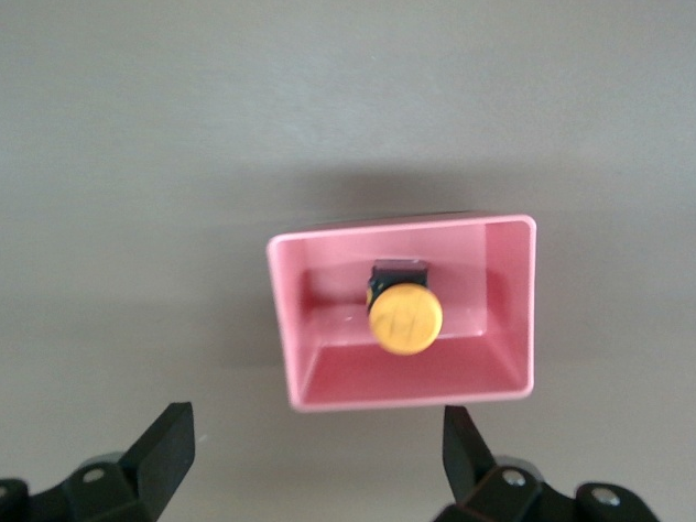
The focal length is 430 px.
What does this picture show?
A pink open box holding a small black object with a round yellow top sits on a plain grey surface, with two black gripper fingers at the bottom of the view.

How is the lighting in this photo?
Soft and fairly dim, with diffuse shadows

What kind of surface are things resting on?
They are on a plain, smooth grey surface.

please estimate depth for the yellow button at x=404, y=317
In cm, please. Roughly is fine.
The scene depth at the yellow button at x=404, y=317 is 23 cm.

